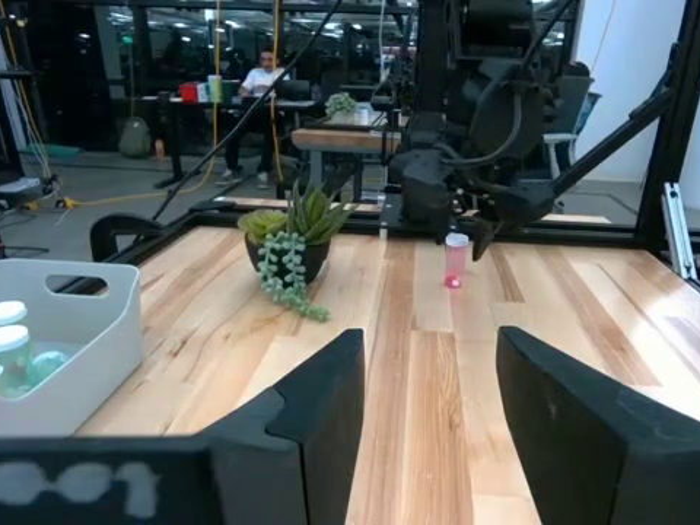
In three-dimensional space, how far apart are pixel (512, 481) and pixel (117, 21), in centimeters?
460.5 cm.
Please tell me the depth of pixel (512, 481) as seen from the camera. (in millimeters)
293 mm.
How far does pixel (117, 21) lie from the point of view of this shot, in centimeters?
392.5 cm.
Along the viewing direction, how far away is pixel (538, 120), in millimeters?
382 mm.
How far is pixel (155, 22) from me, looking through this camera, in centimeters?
390.7 cm.
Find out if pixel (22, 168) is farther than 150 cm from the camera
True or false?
True.
